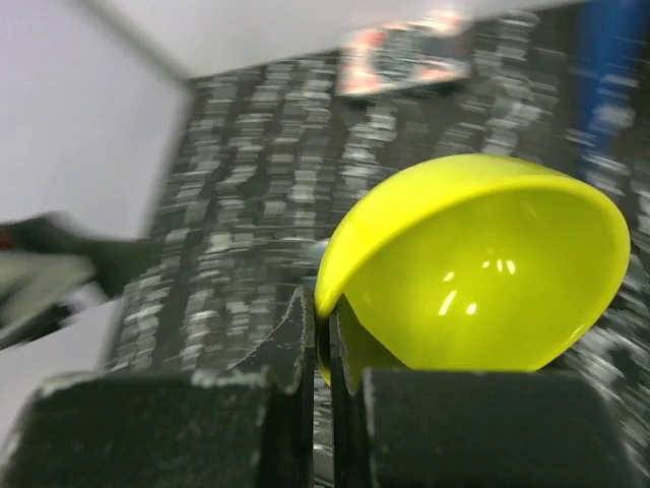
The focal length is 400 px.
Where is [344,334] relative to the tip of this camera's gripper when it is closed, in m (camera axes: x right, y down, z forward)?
(0.006, 0.002, -0.050)

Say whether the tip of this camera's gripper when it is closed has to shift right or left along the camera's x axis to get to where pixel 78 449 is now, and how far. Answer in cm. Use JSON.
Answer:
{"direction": "left", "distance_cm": 1.7}

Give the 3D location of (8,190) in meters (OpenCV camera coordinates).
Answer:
(-0.551, -0.099, 0.676)

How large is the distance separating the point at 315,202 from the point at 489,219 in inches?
20.70

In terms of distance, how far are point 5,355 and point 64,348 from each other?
0.096 meters

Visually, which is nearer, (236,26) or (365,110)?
(365,110)

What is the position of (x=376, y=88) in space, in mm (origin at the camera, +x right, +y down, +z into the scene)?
(80, -268, 667)

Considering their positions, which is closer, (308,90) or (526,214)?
(526,214)

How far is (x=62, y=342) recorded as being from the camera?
2.520 feet

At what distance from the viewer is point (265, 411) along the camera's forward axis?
38 millimetres

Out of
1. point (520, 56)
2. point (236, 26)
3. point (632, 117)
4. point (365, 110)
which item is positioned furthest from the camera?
point (236, 26)

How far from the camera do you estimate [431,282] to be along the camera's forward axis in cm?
18.4

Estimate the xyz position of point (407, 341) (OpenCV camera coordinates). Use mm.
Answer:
(36, 42, 181)

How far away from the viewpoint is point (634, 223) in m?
0.463

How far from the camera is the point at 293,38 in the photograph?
0.769 meters

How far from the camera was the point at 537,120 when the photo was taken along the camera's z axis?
550mm

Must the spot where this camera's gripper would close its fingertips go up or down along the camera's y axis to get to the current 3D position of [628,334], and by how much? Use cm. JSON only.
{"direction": "down", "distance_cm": 7.6}

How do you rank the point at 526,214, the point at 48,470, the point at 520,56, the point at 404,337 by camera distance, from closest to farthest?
the point at 48,470, the point at 526,214, the point at 404,337, the point at 520,56

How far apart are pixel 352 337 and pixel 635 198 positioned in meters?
0.524

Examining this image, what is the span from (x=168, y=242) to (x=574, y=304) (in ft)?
2.584

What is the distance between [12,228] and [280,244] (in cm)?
39.7

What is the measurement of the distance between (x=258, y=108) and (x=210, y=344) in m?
0.476

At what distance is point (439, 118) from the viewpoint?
2.037ft

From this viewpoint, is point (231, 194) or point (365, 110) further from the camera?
point (231, 194)

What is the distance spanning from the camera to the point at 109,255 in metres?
0.340

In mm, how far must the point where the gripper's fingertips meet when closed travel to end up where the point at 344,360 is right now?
67

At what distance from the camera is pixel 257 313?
0.664 metres
